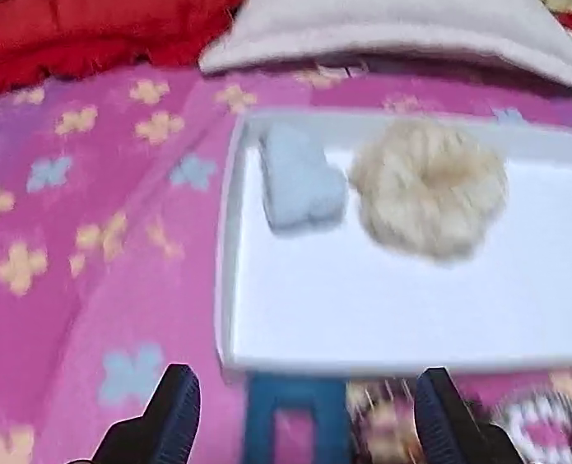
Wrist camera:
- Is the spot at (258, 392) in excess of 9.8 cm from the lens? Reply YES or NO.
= YES.
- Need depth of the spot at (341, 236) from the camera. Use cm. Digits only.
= 32.7
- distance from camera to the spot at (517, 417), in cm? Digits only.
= 23.5
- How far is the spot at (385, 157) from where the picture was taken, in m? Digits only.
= 0.324
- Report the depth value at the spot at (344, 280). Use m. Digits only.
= 0.303
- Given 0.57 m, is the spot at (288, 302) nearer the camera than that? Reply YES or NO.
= YES.
